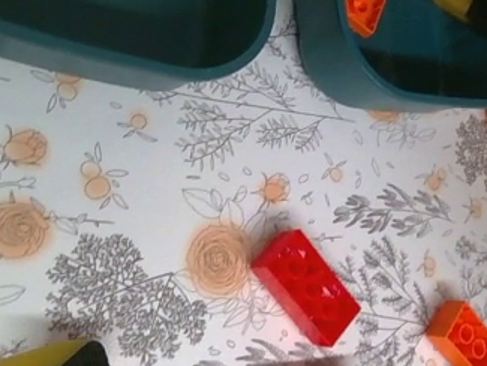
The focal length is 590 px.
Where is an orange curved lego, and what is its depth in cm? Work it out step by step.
Position in the image: (459, 335)
Edges: (445, 358), (484, 324)
Span in pixels = √((484 - 445)² + (358 - 324)²) = 52 px
Physical span ≈ 3.6 cm
Distance from the camera = focal length · physical span / span in pixels = 590 · 3.6 / 52 = 40.8 cm
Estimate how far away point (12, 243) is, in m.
0.27
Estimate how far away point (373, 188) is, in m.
0.40
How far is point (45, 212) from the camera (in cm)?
28.2
